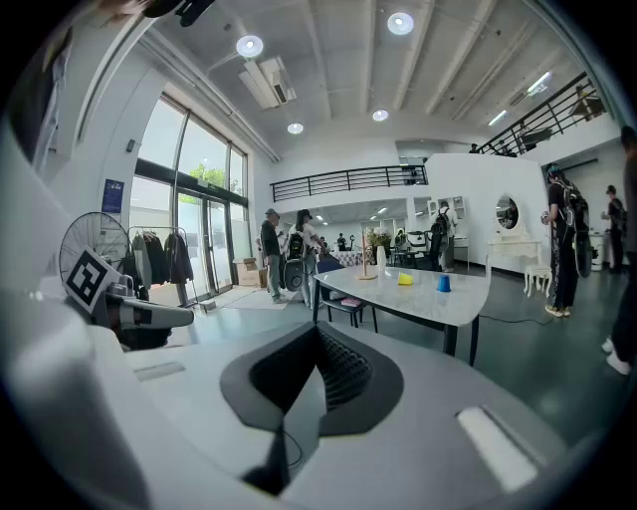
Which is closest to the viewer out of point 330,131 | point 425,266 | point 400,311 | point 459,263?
point 400,311

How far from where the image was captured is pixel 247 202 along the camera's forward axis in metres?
4.660

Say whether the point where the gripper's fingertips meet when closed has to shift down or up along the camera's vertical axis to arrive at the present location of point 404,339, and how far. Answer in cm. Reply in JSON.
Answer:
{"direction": "down", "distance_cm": 85.3}

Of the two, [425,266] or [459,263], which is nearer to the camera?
[425,266]

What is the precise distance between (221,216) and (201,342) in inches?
126.71

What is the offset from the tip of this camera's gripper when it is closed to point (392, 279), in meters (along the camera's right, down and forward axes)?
(0.498, 0.152, 0.831)

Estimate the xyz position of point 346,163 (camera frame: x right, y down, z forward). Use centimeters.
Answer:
(105.8, -324.5, 526.2)

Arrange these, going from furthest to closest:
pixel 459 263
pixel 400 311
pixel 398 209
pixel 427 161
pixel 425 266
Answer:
1. pixel 398 209
2. pixel 427 161
3. pixel 459 263
4. pixel 425 266
5. pixel 400 311

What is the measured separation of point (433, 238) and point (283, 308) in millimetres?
2601

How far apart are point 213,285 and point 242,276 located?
834mm

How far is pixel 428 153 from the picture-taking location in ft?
17.690

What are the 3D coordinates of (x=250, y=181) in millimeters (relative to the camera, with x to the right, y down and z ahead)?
(-2350, -2287, 4635)

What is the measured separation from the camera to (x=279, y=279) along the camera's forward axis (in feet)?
8.778

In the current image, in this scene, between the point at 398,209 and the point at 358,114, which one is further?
the point at 398,209

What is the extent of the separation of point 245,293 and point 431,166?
272.83 inches

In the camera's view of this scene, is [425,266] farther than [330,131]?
No

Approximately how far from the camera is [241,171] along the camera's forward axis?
4.507m

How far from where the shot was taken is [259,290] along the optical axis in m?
3.457

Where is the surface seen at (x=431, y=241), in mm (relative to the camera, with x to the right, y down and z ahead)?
(1706, -109, 1977)

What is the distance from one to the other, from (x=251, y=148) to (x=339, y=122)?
368.4cm

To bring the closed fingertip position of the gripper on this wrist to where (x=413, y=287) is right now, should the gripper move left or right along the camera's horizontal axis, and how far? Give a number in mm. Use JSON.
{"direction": "right", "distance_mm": 528}

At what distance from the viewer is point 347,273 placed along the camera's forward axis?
4.177 feet

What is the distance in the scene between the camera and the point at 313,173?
5508 mm

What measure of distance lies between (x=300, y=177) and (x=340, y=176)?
158.6 cm

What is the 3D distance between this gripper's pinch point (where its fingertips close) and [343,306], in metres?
1.276

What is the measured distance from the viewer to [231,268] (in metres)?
3.773

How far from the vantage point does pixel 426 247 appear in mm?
4132
